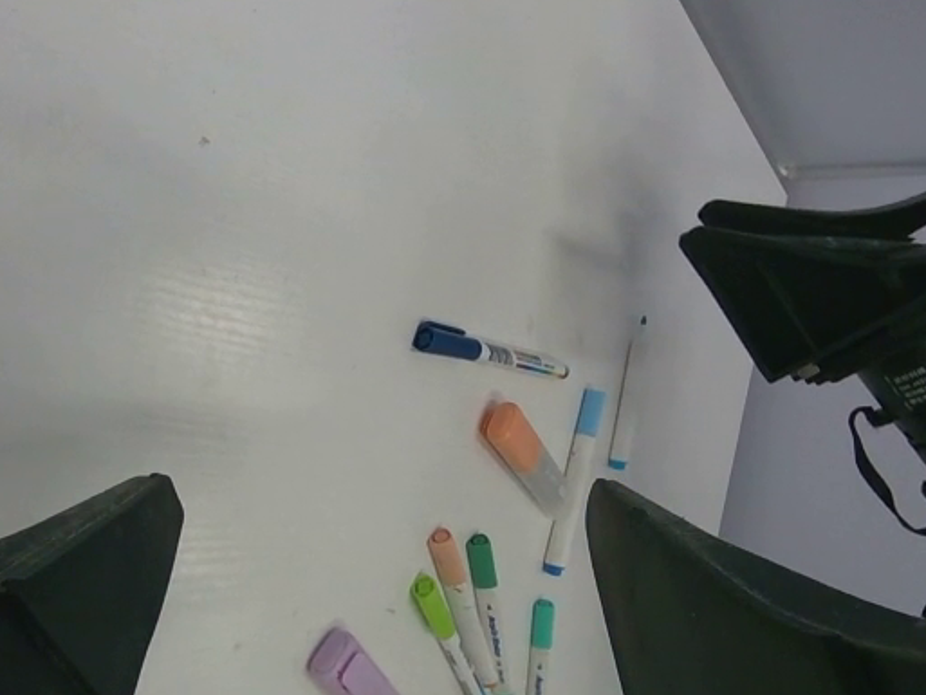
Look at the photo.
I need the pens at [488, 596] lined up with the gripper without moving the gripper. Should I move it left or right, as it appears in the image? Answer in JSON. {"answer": "left"}
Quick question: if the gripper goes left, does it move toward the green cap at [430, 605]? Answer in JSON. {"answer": false}
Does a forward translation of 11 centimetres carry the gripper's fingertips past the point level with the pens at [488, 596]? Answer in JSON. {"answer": true}
